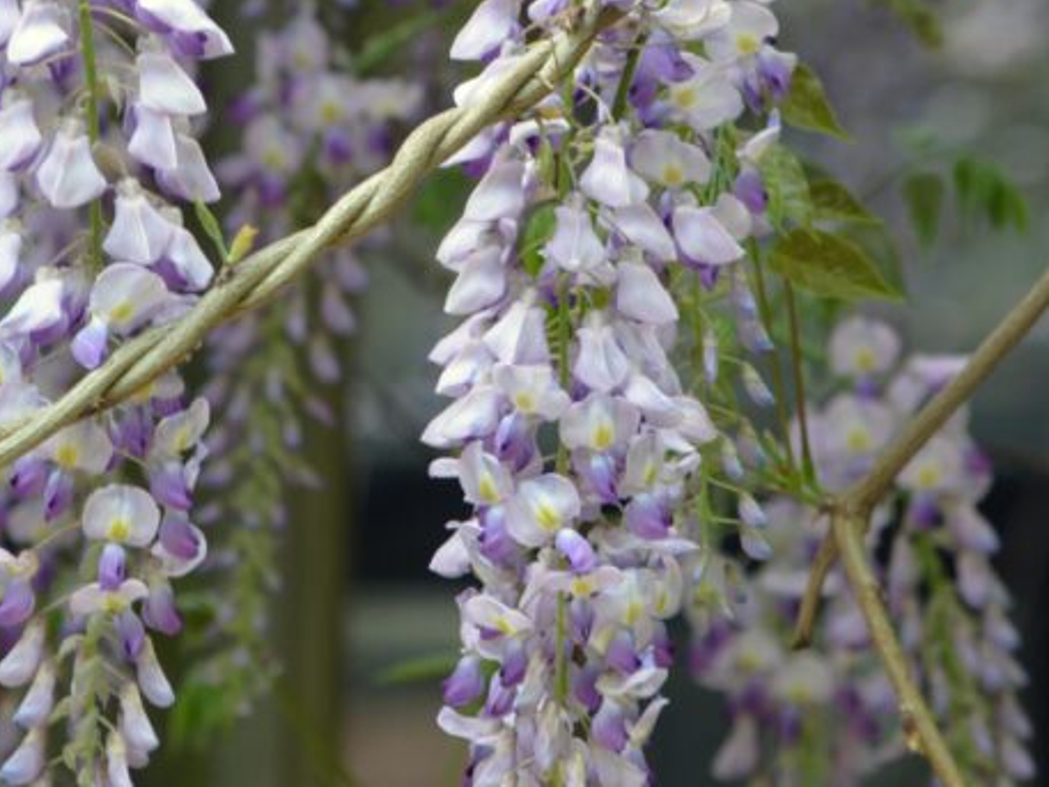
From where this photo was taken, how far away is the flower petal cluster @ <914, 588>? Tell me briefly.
The distance from the camera to the flower petal cluster @ <914, 588> is 1.55 meters.
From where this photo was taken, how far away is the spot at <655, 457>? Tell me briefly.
The distance from the camera to the spot at <655, 457> is 1.15 meters.
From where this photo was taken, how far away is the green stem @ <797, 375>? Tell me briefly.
The distance from the camera to the green stem @ <797, 375> is 1.34 meters.
